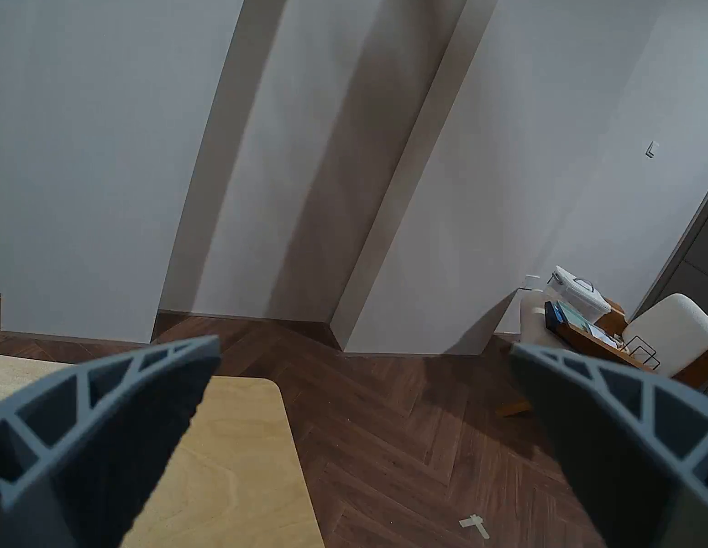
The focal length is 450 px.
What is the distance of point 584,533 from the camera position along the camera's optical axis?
1.511 m

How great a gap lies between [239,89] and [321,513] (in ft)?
4.285

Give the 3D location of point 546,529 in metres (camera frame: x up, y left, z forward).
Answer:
(-0.886, -0.649, 1.467)

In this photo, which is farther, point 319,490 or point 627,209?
point 627,209

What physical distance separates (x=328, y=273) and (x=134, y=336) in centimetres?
79.2

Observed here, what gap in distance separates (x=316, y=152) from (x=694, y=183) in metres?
2.614

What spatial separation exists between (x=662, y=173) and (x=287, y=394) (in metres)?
2.476

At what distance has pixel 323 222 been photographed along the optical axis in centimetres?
178.7

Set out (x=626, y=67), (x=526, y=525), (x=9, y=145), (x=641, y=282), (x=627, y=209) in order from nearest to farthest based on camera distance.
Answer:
(x=9, y=145), (x=526, y=525), (x=626, y=67), (x=627, y=209), (x=641, y=282)

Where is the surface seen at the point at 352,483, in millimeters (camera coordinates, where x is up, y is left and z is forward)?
(-638, 6, 1366)

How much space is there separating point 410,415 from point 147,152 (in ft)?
4.283

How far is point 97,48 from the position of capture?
103.4cm

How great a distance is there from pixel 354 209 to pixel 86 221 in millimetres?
972

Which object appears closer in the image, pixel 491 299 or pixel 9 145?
pixel 9 145

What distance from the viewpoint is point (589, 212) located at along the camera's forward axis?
7.709 feet

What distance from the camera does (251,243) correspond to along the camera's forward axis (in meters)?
1.715

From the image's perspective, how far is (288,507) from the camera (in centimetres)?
42.8

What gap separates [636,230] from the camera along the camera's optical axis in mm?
2623

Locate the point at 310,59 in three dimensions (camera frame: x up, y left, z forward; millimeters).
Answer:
(719, 151, 1424)

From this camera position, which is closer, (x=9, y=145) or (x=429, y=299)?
(x=9, y=145)

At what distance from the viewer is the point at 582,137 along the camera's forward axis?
1.807 metres

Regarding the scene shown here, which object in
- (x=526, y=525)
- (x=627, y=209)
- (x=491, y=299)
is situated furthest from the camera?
(x=627, y=209)

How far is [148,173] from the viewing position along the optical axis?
126.2 cm
